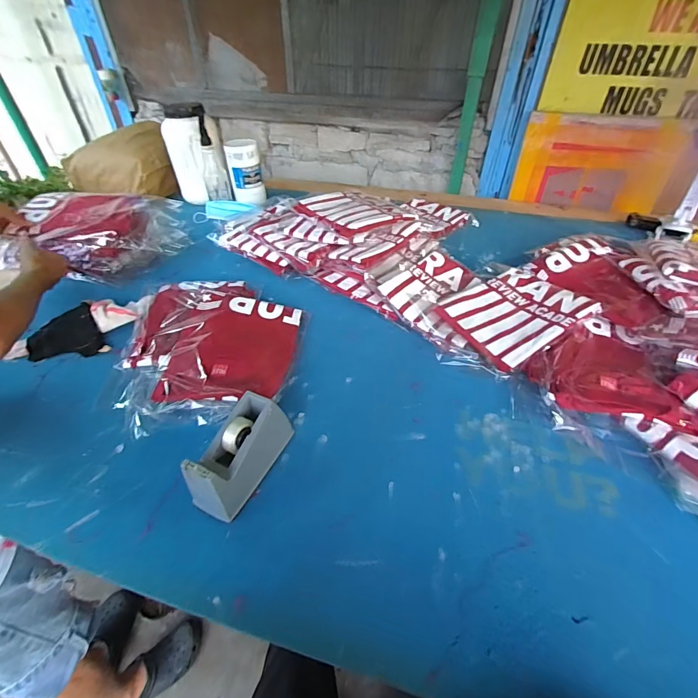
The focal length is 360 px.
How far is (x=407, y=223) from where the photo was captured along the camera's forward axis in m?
0.847

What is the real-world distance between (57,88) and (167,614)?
221.6cm

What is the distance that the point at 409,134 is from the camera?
128.7 cm

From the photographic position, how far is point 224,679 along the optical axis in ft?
3.257

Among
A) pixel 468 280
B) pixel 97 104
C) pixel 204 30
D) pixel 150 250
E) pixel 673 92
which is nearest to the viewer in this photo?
pixel 468 280

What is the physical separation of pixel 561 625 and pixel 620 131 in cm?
132.7

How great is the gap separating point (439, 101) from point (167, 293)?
43.29 inches

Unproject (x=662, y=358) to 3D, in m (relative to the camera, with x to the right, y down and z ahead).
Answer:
(0.484, 0.015, 0.562)

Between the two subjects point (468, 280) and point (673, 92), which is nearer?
point (468, 280)

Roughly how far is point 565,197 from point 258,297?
109.6cm

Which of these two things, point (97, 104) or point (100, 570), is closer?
point (100, 570)

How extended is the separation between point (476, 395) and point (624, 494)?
8.40 inches

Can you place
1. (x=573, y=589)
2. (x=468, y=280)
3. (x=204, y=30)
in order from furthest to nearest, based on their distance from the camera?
(x=204, y=30)
(x=468, y=280)
(x=573, y=589)

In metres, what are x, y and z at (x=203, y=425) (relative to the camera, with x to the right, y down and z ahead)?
(-0.208, 0.109, 0.520)

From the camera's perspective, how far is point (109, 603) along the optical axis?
1070mm

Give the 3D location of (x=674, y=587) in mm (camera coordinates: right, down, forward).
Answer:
(339, 248, 379)

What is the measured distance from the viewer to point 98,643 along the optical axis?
1.001 m

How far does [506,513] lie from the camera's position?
0.438m

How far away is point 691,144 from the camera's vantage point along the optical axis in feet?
3.480

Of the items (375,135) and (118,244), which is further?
(375,135)

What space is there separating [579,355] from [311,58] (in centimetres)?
131.9

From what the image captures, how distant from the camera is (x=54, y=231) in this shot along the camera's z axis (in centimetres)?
80.4

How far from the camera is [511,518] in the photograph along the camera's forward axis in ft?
1.423
